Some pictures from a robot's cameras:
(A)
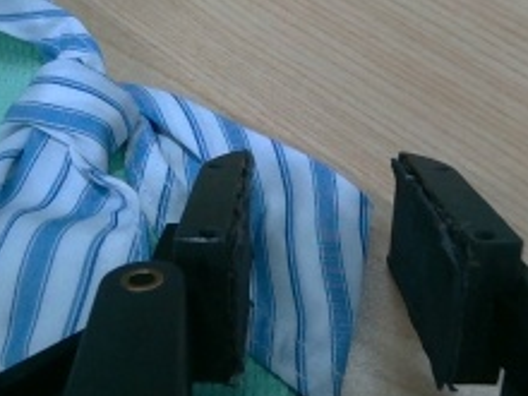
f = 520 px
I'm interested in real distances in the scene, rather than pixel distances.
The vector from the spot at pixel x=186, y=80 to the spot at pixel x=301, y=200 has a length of 4.9 cm.
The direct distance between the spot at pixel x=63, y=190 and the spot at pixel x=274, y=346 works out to 5.1 cm.
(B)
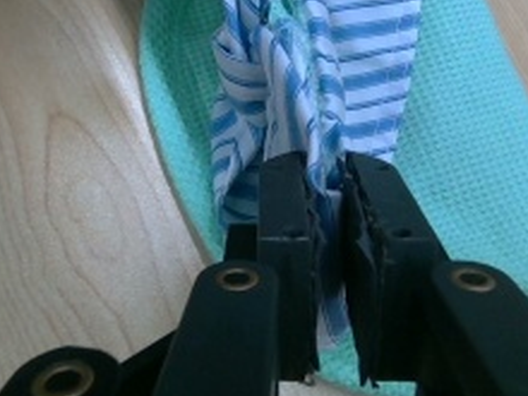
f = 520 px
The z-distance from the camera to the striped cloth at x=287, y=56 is 10.0 cm.
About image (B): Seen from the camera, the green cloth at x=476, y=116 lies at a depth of 15.9 cm.
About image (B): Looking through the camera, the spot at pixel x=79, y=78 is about 15.0 cm away.
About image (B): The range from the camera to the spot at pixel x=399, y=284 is 7.3 cm.
